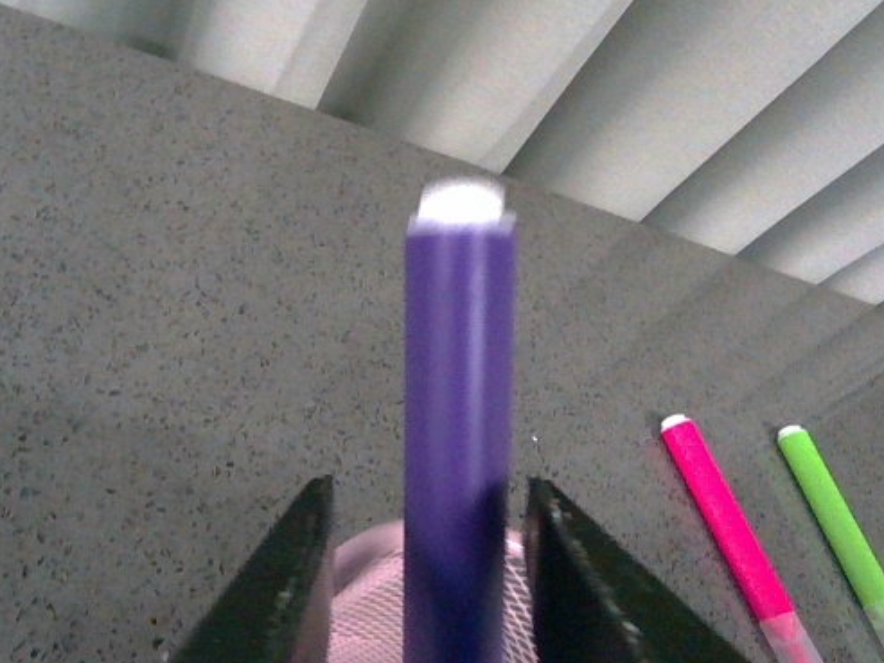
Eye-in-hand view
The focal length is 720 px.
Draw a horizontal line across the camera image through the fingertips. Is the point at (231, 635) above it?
no
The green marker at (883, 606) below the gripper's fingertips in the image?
yes
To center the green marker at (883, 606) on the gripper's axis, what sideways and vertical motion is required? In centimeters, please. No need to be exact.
right by 25cm, down by 21cm
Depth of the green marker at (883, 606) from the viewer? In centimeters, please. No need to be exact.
35cm
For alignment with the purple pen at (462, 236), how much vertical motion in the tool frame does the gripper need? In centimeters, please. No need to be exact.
up by 4cm
